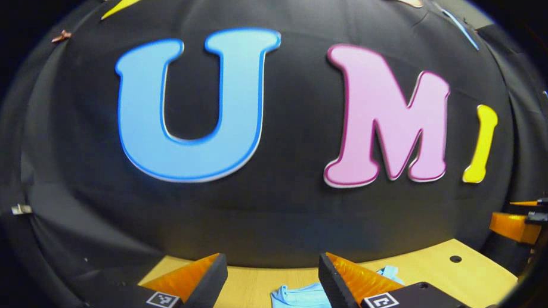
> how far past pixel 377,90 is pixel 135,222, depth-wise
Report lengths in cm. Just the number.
5.8
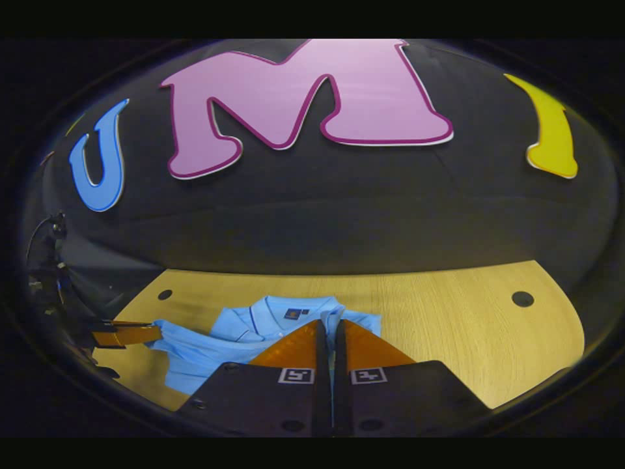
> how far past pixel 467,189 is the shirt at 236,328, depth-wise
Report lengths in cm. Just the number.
10.5
